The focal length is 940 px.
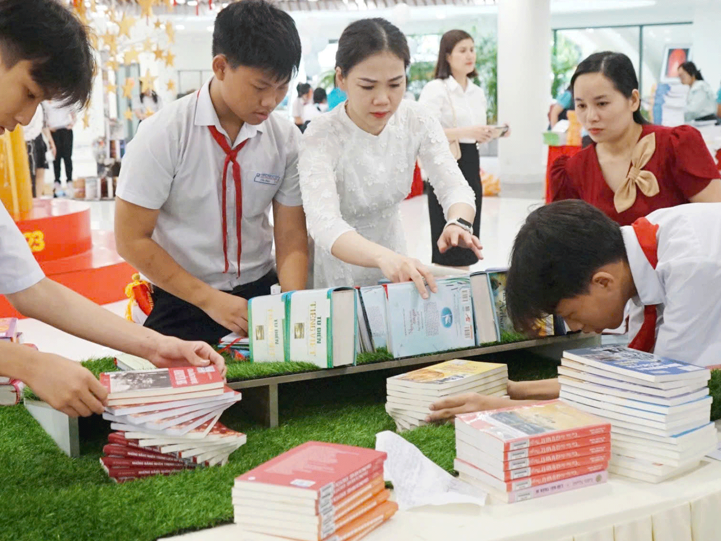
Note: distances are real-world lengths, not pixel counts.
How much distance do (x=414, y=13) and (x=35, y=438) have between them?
1940 cm

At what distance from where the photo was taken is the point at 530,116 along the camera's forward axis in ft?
43.7

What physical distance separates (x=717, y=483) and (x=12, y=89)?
1447 mm

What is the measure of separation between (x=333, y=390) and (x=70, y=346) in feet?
11.2

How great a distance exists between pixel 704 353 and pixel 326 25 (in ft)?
67.6

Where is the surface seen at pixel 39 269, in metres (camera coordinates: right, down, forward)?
(-0.68, 0.00, 1.96)

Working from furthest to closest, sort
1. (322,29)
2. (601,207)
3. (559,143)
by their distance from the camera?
1. (322,29)
2. (559,143)
3. (601,207)

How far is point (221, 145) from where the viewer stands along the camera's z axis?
97.9 inches

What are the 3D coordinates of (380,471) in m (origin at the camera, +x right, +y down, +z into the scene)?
(0.03, 0.33, 1.56)

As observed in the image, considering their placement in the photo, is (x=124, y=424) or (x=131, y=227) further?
(x=131, y=227)

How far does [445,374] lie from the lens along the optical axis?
216 cm

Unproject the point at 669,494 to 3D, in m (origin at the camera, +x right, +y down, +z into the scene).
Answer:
(0.56, 0.40, 1.73)

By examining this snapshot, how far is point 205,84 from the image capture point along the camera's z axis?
2.48 metres

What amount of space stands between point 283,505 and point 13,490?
0.65 metres

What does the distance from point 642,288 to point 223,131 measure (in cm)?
116

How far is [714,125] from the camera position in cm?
1087

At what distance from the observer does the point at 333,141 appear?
2.62 meters

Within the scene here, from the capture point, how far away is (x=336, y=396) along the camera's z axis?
2.47 m

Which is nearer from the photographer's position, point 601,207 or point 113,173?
point 601,207

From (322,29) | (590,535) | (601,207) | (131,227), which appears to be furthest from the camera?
(322,29)

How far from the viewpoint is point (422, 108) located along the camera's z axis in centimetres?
282

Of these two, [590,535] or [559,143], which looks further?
[559,143]

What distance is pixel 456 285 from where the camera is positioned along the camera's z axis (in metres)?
2.35
